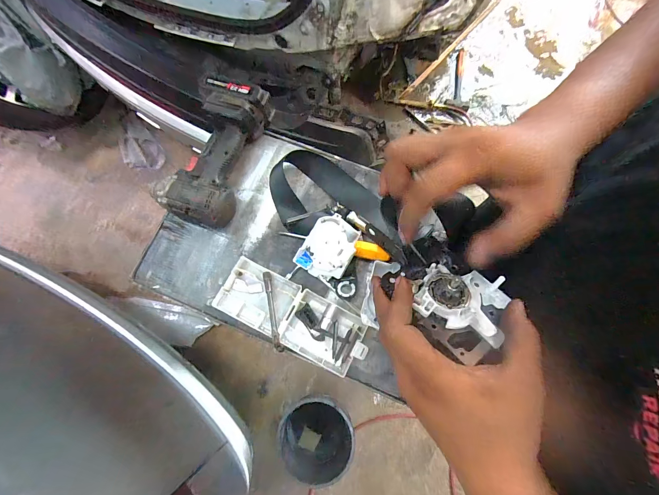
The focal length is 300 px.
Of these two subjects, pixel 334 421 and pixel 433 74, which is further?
pixel 433 74

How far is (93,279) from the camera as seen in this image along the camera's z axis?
1.438m

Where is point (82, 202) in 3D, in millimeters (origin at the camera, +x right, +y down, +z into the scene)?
(-1355, -246, 1666)

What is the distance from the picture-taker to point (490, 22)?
179.8 centimetres

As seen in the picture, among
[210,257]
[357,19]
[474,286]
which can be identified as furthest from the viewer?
[357,19]

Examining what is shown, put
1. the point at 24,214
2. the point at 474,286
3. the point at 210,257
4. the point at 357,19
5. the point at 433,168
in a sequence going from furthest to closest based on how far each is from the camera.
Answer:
the point at 24,214
the point at 357,19
the point at 210,257
the point at 474,286
the point at 433,168

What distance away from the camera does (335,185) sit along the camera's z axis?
20.06 inches

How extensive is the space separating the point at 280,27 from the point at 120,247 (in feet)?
4.085

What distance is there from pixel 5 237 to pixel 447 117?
2363 millimetres

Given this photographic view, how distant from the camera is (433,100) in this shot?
5.264ft

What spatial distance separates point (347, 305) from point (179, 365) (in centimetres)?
72.3

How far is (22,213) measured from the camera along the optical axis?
62.45 inches

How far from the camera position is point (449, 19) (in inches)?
34.82

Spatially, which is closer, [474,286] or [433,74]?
[474,286]

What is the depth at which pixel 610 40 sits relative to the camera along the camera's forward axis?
29.9cm

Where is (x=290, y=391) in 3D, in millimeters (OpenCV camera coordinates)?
(-171, 632, 1331)

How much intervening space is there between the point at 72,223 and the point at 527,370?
1.978m

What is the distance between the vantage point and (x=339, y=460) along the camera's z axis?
1102 millimetres

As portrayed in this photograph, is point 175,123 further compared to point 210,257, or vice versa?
point 175,123

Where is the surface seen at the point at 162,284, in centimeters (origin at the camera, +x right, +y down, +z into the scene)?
(-26.8, 5.9, 48.6)

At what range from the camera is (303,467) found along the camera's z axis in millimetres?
1060

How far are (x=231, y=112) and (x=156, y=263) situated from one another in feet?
0.884

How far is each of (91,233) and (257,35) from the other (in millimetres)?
1306
